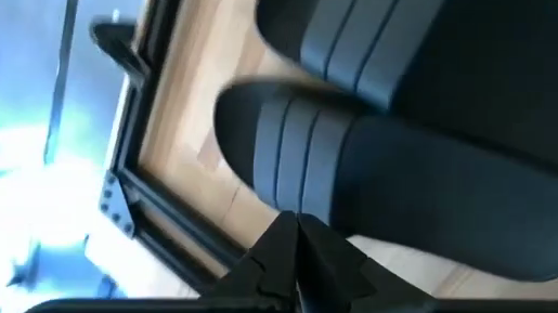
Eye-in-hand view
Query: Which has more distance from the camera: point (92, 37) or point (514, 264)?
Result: point (92, 37)
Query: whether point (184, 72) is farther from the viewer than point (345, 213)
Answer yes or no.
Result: yes
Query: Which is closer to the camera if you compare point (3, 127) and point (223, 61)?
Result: point (223, 61)
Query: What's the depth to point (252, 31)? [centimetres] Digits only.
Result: 29.1
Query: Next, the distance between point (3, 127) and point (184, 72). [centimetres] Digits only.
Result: 250.3
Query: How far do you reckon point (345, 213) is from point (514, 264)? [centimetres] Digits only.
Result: 11.3
